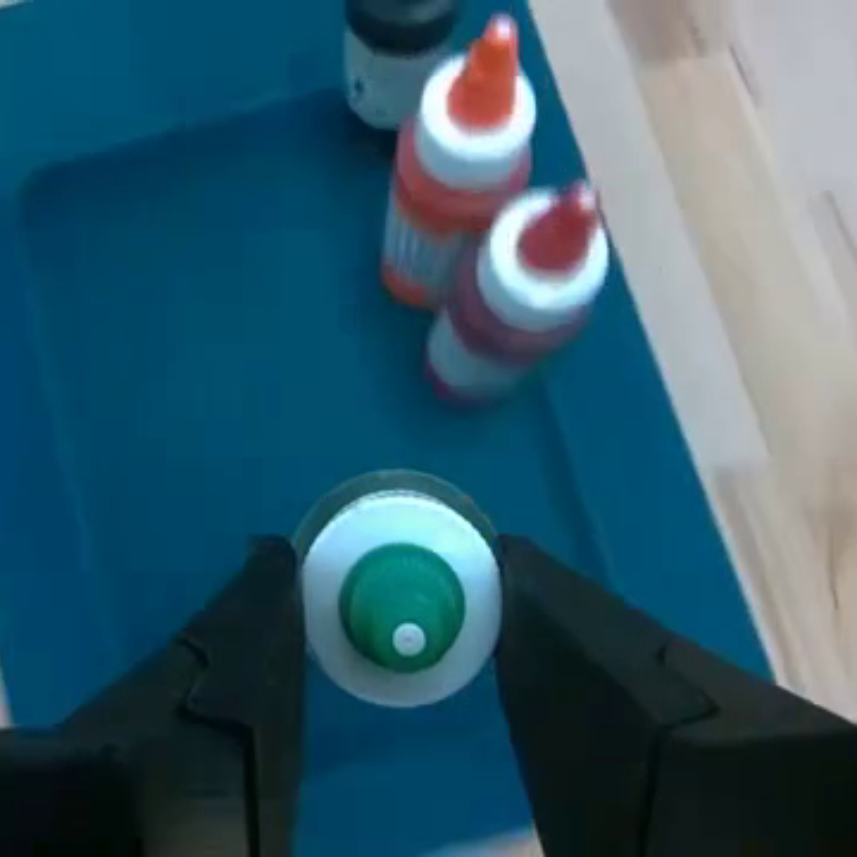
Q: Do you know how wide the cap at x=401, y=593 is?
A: The physical width of the cap at x=401, y=593 comes out to 1.5 centimetres.
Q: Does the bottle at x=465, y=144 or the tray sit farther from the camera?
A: From the camera's viewpoint, the farther of the bottle at x=465, y=144 and the tray is the tray.
